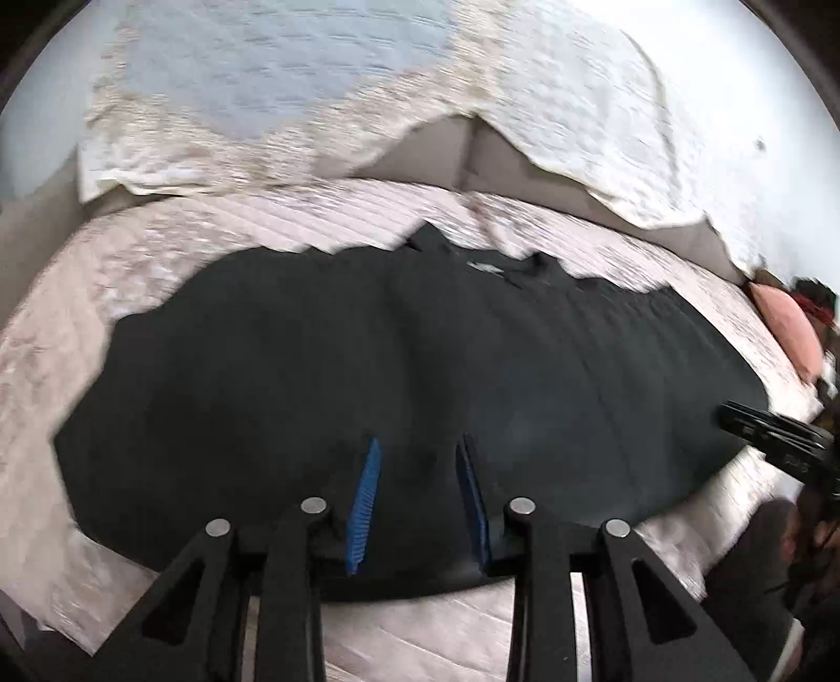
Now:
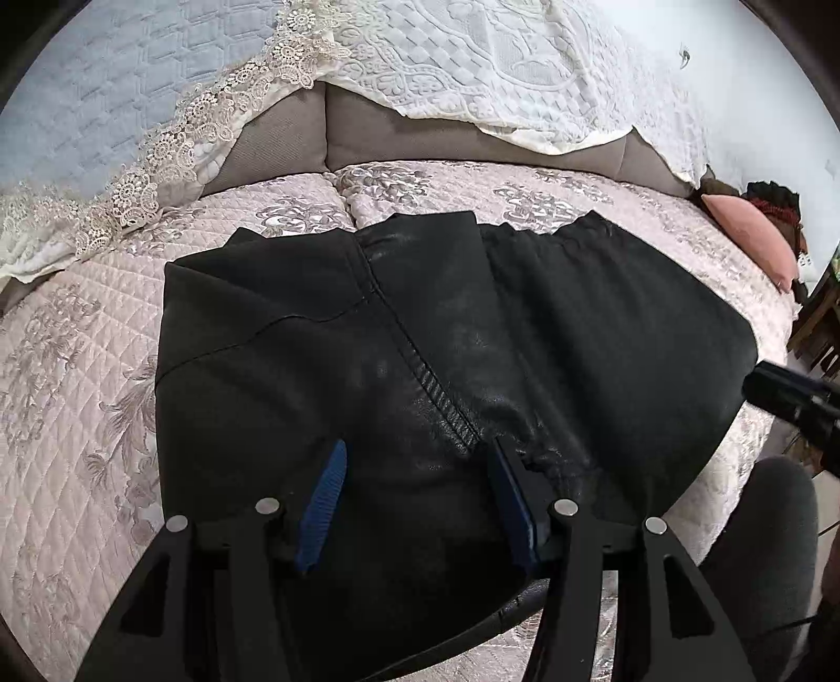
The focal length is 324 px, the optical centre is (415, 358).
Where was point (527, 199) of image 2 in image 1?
[618, 261]
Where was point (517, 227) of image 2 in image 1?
[613, 283]
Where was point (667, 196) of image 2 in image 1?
[722, 280]
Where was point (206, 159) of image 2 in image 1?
[366, 146]
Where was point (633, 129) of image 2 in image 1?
[705, 215]
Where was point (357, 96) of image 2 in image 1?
[500, 136]
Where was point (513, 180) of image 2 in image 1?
[607, 242]
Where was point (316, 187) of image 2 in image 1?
[454, 204]
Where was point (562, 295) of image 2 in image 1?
[654, 341]
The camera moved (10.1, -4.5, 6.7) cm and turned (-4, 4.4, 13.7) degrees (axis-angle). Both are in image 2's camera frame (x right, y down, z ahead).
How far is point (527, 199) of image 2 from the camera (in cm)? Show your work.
In image 1: (618, 261)
Lens distortion: too large to triangulate
Depth ≈ 38.9 cm
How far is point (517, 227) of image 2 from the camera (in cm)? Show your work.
In image 1: (613, 283)
Lens distortion: too large to triangulate
Depth ≈ 32.7 cm
